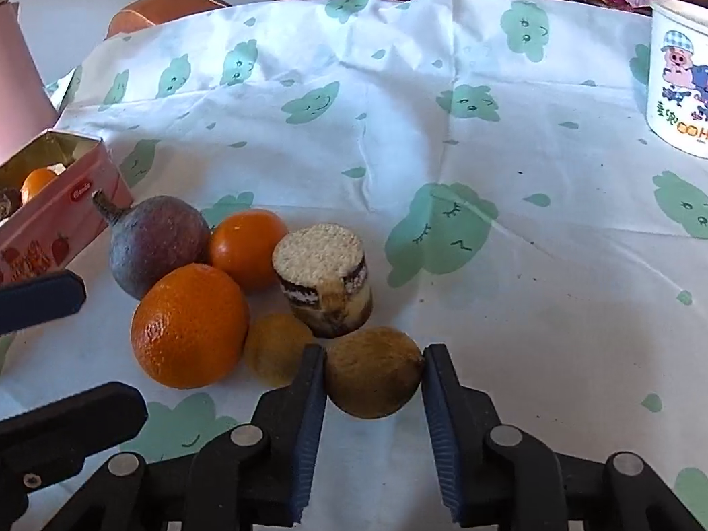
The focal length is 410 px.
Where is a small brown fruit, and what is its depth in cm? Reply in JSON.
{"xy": [375, 365], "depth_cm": 10.7}
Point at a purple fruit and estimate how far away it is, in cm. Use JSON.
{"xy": [158, 234], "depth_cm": 15.0}
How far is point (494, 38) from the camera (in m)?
0.314
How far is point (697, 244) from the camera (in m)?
0.161
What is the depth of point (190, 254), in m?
0.155
